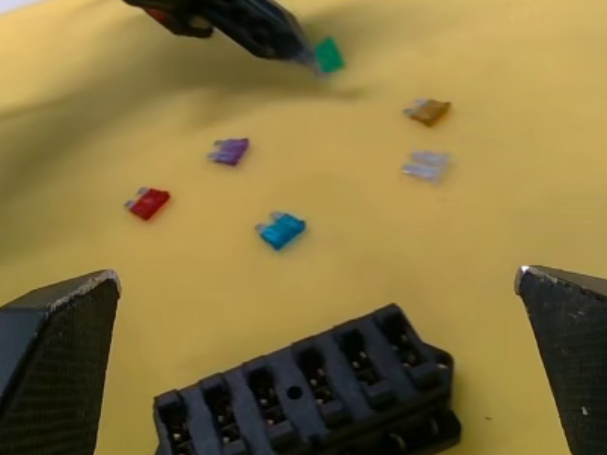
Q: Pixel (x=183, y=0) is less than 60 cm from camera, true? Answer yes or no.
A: yes
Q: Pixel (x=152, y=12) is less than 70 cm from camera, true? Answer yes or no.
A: yes
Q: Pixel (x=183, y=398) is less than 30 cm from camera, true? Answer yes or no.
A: yes
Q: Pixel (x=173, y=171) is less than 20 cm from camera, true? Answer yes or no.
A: no
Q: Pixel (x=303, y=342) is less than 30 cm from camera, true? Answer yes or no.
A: yes
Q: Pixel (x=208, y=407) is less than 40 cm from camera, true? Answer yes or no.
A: yes
